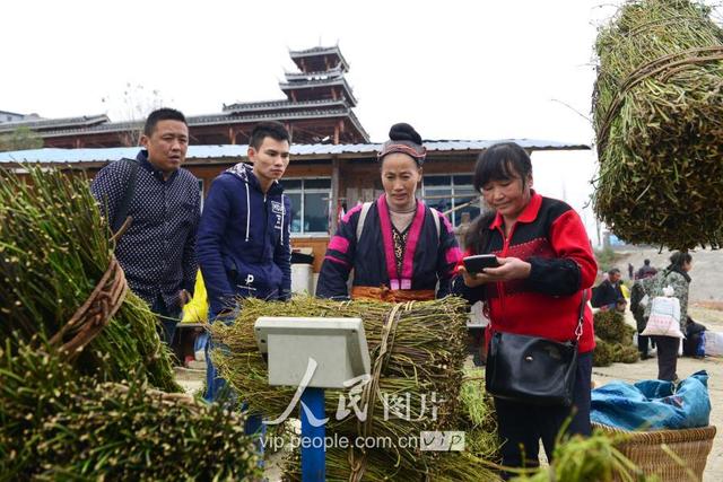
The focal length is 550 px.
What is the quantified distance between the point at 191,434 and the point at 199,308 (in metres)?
4.76

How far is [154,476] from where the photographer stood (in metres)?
1.01

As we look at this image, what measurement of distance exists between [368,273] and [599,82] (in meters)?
1.28

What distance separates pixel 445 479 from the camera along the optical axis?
2160 mm

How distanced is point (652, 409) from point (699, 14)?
5.99ft

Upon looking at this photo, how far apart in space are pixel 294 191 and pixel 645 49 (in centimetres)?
1057

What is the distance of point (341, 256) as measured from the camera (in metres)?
2.65

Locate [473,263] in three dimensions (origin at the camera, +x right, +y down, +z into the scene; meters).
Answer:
(0.42, 0.08, 2.05)

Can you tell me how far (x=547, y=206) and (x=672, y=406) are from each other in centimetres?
132

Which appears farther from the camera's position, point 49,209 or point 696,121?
point 696,121

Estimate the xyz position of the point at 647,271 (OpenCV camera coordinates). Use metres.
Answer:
(6.01, 0.64, 11.61)

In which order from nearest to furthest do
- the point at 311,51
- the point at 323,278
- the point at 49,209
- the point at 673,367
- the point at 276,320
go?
the point at 49,209 < the point at 276,320 < the point at 323,278 < the point at 673,367 < the point at 311,51

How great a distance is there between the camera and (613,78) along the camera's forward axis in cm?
212

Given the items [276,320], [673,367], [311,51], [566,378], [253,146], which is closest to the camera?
[276,320]

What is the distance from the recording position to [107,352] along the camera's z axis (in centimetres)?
125

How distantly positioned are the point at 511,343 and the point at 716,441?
3.55 metres

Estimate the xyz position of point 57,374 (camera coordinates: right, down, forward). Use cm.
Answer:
(-60, 26, 108)

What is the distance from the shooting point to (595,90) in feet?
7.54

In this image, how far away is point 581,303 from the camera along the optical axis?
2238 millimetres

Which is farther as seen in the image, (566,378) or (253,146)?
(253,146)

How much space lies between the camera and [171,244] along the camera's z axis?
2914mm

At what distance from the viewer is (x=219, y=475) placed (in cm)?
103

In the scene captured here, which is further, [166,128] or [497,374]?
[166,128]
